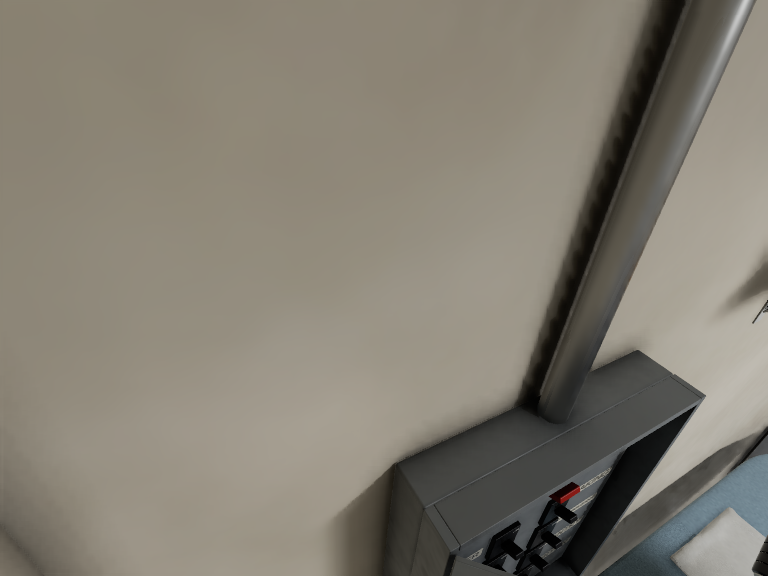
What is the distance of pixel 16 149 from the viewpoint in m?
0.15

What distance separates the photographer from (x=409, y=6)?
19.3 cm

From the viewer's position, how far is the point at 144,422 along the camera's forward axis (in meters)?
0.24

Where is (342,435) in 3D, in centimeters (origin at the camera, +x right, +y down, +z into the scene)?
(-3.2, 11.5, 33.9)

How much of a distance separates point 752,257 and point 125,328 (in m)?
0.73

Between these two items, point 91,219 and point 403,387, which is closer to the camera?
point 91,219

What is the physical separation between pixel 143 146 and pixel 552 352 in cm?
39.9

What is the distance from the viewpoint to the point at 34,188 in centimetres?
16.1

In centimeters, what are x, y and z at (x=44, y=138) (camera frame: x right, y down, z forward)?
(-12.1, -5.3, 15.5)

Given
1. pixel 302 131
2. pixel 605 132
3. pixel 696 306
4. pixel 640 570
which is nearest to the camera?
pixel 302 131

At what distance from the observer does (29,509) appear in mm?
234

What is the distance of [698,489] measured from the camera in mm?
1681

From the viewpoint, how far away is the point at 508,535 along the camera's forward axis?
511mm

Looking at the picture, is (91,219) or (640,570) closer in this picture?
(91,219)

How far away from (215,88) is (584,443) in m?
0.44

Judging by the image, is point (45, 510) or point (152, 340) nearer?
point (152, 340)

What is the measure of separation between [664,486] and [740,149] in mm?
1177

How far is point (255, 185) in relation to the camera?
201mm

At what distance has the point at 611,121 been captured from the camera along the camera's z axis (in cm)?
30.0

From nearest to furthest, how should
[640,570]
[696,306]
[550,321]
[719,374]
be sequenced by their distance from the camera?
[550,321], [696,306], [719,374], [640,570]

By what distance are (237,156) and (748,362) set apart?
44.70 inches

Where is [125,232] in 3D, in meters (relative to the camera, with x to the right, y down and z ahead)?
(-0.110, -0.024, 0.184)

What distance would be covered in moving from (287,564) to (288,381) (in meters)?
0.23
